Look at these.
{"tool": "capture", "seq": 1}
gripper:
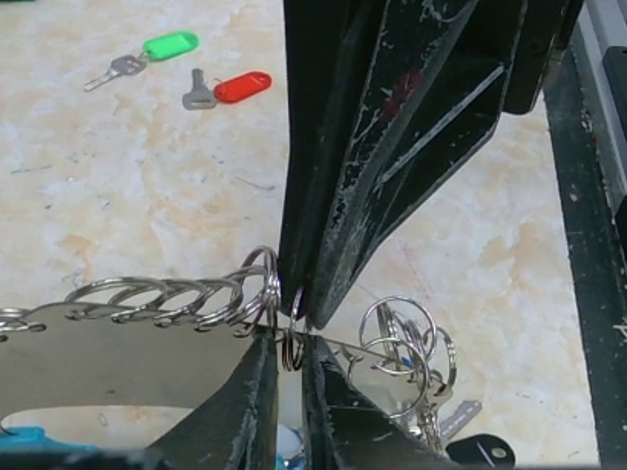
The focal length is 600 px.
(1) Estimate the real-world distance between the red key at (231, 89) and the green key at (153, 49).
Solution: 81 mm
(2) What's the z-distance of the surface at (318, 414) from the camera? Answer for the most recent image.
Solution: 96 mm
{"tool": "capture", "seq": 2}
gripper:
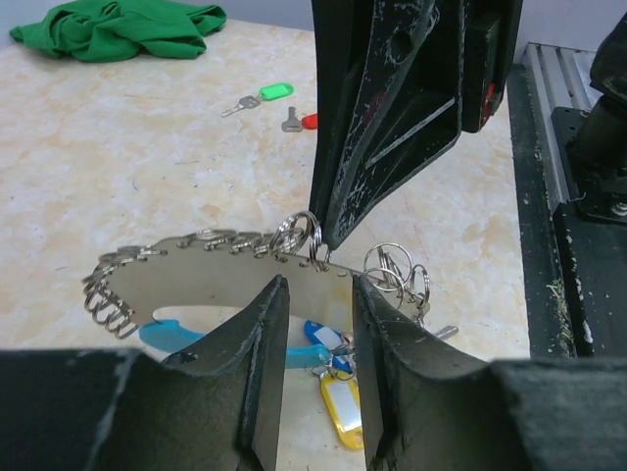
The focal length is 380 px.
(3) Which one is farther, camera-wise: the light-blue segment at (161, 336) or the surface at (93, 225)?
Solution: The surface at (93, 225)
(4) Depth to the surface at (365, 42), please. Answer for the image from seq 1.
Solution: 125 mm
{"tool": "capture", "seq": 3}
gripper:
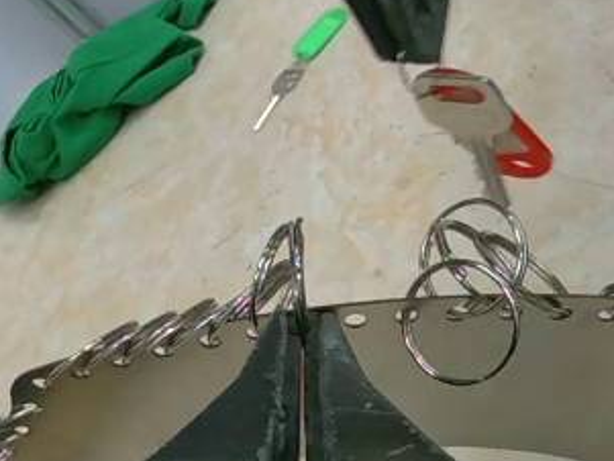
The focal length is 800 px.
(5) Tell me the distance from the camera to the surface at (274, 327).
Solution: 138 mm
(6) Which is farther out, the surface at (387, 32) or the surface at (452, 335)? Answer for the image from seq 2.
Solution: The surface at (452, 335)
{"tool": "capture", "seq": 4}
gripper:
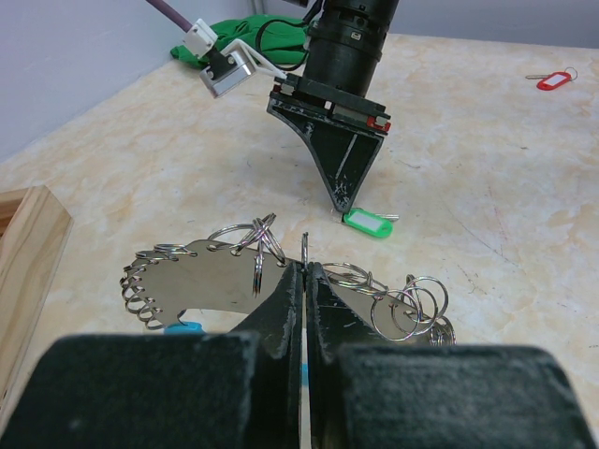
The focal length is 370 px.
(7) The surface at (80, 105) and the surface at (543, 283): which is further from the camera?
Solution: The surface at (80, 105)
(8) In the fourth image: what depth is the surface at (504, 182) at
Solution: 360 mm
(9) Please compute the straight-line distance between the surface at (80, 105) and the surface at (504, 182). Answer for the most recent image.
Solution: 615 mm
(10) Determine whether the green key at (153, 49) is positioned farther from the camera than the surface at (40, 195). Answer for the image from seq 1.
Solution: Yes
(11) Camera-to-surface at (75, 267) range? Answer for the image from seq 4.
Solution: 350 mm
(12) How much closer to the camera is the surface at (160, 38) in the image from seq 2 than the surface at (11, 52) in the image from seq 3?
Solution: 327 mm
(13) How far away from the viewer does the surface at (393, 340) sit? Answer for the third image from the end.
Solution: 85 mm
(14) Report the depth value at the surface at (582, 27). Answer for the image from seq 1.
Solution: 547 mm
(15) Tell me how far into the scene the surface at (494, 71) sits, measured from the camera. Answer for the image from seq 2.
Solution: 151 mm
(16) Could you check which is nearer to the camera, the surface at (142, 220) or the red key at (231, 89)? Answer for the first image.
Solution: The surface at (142, 220)
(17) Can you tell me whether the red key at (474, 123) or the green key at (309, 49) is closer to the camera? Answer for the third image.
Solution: The red key
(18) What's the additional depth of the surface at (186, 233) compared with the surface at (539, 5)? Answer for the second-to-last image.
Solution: 92 mm
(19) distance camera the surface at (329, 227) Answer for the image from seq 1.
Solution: 133 mm
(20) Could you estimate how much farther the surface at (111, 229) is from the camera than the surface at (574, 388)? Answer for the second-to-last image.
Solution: 417 mm
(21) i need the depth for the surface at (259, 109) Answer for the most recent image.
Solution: 519 mm
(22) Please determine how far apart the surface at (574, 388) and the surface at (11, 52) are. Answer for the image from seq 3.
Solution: 820 mm
